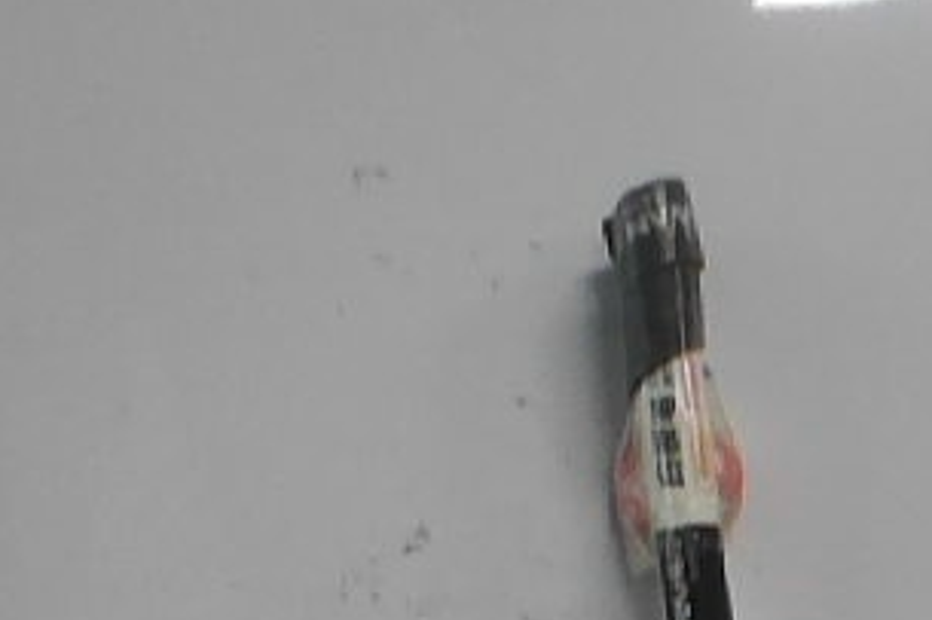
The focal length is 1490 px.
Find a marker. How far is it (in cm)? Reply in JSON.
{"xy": [676, 468], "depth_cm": 32.5}
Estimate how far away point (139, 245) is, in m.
0.37
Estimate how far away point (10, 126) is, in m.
0.37
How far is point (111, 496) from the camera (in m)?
0.35
